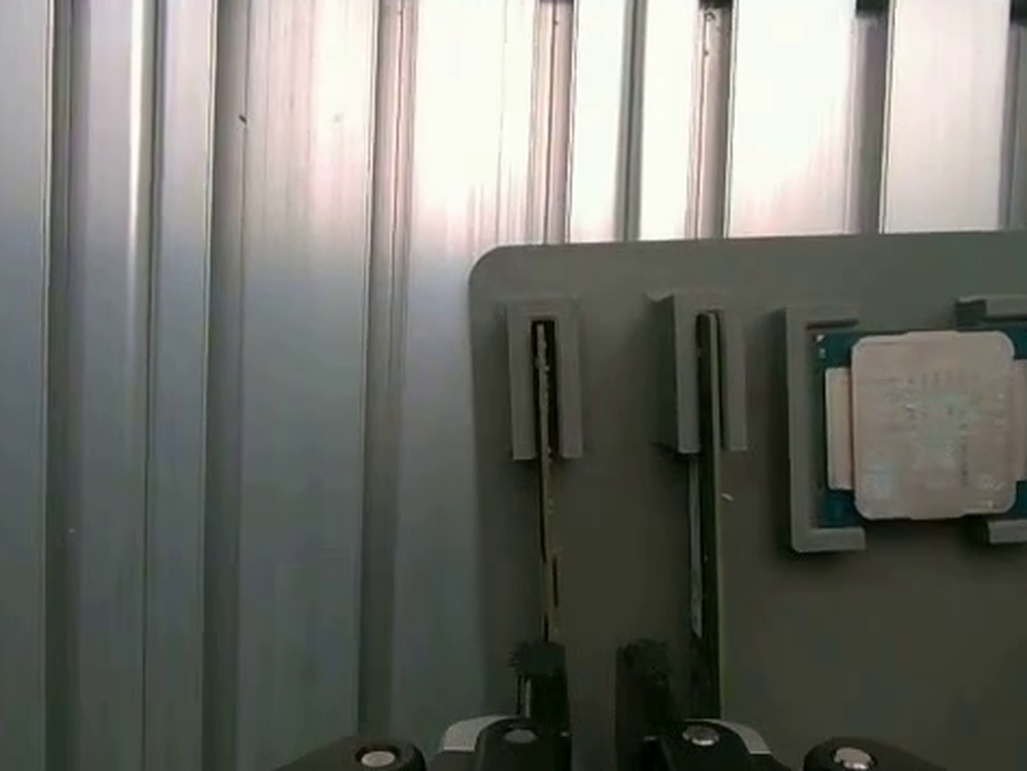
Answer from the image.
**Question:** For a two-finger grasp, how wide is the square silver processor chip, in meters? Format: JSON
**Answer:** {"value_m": 0.040}

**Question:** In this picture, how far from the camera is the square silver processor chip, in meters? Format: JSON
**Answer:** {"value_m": 0.196}

